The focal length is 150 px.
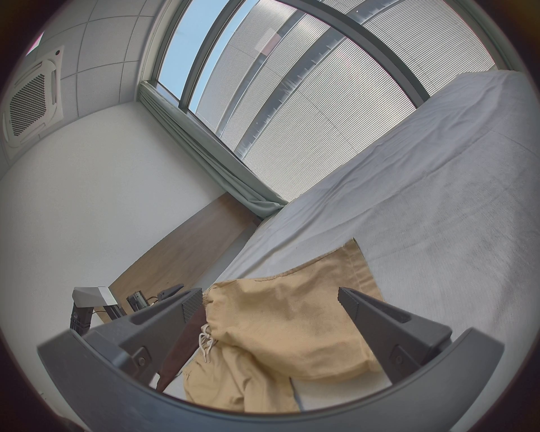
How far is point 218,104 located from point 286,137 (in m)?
0.759

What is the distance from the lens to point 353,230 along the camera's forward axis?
0.289 meters

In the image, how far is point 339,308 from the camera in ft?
0.537

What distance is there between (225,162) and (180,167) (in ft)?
1.583

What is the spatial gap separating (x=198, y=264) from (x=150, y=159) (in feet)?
3.602

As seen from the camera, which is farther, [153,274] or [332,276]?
[153,274]

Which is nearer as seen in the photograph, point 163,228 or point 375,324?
point 375,324

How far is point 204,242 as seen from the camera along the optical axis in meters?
1.073

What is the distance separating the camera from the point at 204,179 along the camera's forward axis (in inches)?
53.57

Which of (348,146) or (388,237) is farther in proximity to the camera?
(348,146)

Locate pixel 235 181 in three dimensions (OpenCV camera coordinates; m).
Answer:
(-0.300, -0.317, 1.269)

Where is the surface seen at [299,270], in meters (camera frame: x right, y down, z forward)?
(0.069, 0.122, 0.320)

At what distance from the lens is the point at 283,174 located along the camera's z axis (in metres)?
1.196

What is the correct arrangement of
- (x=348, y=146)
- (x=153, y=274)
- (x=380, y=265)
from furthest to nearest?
(x=348, y=146)
(x=153, y=274)
(x=380, y=265)

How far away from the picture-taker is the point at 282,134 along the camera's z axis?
40.26 inches

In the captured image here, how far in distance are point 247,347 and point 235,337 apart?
41 millimetres

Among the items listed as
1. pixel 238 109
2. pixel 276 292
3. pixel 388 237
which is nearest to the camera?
pixel 388 237

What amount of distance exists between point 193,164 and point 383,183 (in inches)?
61.82

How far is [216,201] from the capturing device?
130.2 centimetres

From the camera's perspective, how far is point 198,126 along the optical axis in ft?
3.819

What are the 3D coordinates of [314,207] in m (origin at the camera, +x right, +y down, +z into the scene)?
(0.199, -0.039, 0.617)

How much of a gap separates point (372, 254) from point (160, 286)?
1.100 metres

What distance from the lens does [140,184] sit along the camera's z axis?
97.3 cm
